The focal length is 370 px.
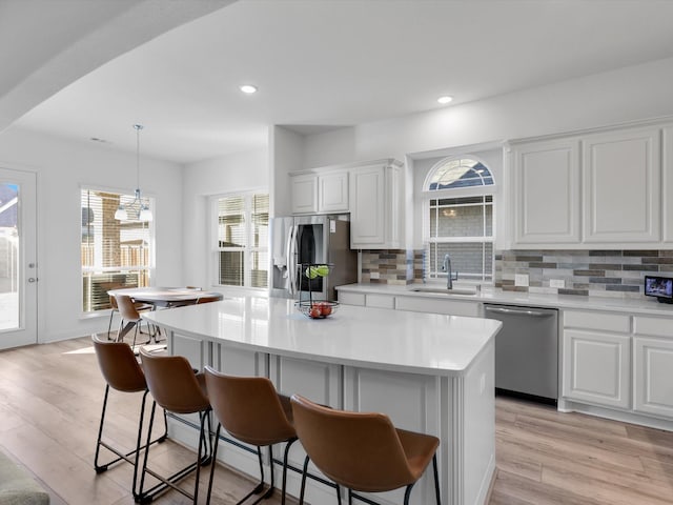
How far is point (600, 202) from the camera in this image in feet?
9.96

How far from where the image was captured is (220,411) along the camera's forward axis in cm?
159

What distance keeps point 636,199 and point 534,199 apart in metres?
0.71

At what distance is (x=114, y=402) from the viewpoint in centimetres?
320

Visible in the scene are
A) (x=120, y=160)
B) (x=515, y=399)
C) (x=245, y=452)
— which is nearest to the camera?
(x=245, y=452)

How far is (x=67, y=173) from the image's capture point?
529cm

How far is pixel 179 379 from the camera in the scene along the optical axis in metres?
1.75

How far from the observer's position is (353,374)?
5.53ft

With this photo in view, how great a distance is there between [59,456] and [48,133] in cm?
438

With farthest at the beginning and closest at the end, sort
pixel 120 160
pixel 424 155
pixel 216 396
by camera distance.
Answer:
pixel 120 160 → pixel 424 155 → pixel 216 396

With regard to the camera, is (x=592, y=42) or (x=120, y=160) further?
(x=120, y=160)

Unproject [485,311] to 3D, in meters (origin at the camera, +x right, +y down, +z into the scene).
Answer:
(1.31, 0.52, 3.27)

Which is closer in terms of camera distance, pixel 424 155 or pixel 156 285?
pixel 424 155

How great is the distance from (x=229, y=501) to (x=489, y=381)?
152cm

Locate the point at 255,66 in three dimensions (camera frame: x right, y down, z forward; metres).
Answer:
(-0.69, -1.57, 3.14)

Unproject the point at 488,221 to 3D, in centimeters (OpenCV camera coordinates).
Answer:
(166, -34, 405)

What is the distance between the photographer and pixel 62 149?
5.23m

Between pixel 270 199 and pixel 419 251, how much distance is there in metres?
1.94

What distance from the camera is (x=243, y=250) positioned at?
20.6 ft

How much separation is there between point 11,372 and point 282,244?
3.12m

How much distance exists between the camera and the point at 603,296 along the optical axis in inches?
129

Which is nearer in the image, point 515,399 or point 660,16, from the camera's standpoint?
point 660,16

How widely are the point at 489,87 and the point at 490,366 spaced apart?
8.98 ft
